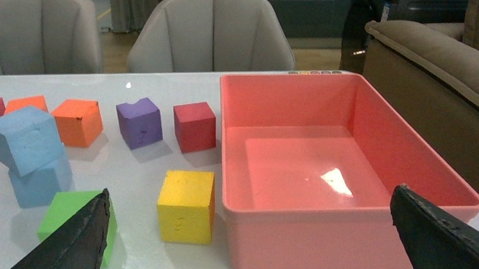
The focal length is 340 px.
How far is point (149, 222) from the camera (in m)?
0.441
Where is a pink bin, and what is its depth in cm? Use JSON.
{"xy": [317, 150], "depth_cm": 56.7}
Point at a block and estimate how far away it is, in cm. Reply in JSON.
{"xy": [186, 197], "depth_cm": 38.7}
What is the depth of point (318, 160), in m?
0.542
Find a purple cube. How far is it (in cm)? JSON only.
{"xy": [138, 119], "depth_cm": 55.8}
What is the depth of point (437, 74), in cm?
114.2
